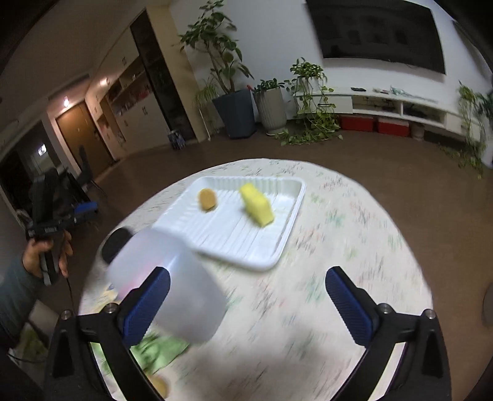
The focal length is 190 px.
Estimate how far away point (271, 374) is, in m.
0.151
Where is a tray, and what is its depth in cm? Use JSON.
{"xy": [225, 233], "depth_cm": 33.5}
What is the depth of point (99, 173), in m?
3.711
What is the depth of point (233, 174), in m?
0.484
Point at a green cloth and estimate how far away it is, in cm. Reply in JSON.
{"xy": [156, 351], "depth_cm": 17.6}
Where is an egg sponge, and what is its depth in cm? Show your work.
Location: (257, 205)
Edge pixels: (242, 186), (271, 222)
Size in pixels = sqrt((271 - 242)^2 + (222 - 186)^2) = 46 px
Real size ≈ 7.9 cm
Depth = focal length * real size / size in pixels = 190 * 7.9 / 46 = 32.6 cm
